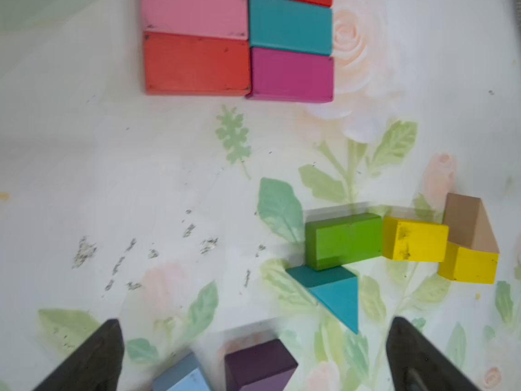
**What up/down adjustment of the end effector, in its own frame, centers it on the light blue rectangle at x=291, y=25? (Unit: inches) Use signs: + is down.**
-2.9

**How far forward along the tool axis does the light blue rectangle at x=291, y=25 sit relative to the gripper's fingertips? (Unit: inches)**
5.9

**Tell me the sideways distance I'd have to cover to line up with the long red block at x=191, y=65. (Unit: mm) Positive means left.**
38

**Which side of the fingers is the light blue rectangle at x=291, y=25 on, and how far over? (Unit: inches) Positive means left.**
-0.8

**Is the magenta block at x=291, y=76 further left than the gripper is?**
no

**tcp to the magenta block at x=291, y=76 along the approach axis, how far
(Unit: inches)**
5.4

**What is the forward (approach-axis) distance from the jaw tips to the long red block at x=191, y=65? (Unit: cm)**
11.7

